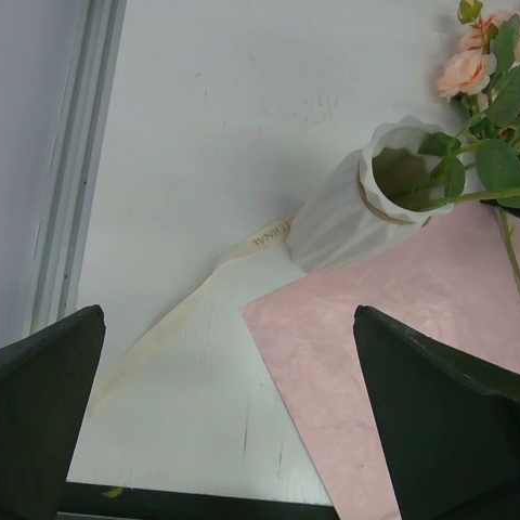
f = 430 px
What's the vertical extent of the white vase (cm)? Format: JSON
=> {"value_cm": 23.8}
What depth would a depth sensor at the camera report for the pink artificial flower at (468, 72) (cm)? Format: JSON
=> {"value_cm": 52.3}
